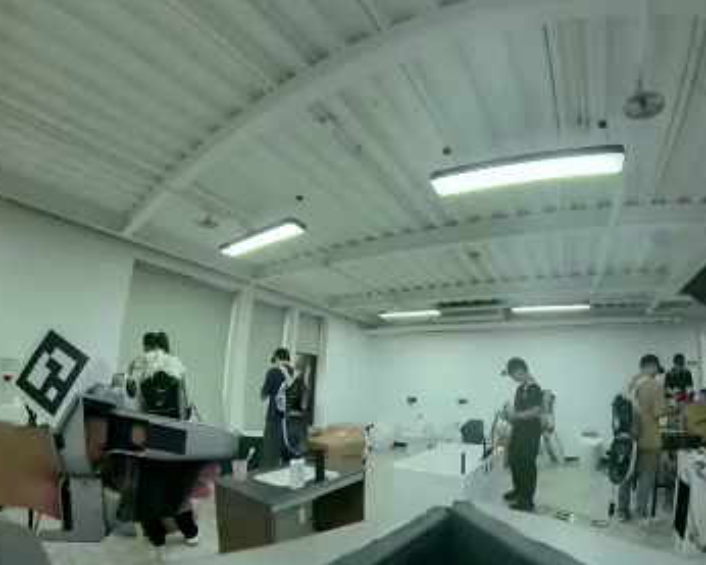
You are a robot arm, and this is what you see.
**What's the depth to the surface at (468,472)? Round it. Tell me briefly.**
The depth is 214cm.

**How far is the surface at (617,382) from me, looking through this camera? Round it. Tell me briefly.**
It's roughly 362cm from the lens.

**How far is the surface at (643,341) from where the picture was taken? Round it. Tell me briefly.**
Close to 356cm.

